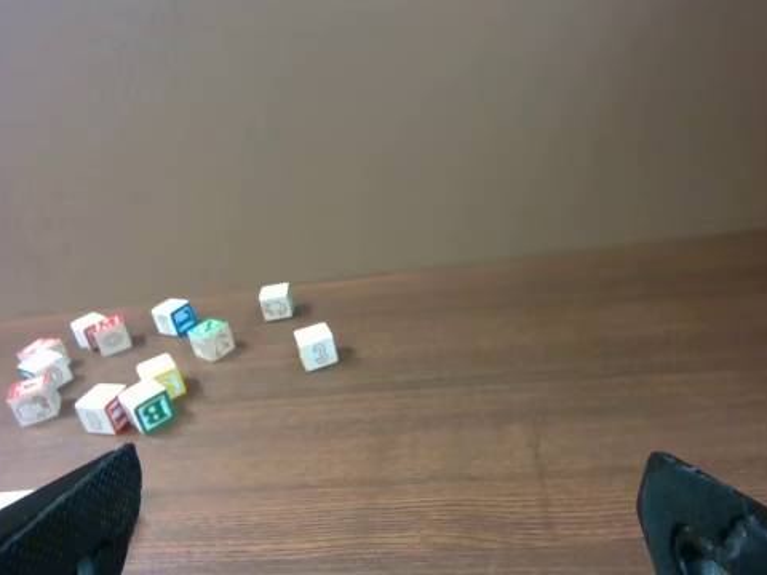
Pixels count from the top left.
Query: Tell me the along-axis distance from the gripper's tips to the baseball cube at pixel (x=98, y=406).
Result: 26.2 centimeters
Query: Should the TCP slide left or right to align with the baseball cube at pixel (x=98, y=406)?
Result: left
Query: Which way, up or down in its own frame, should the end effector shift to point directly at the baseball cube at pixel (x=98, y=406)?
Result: down
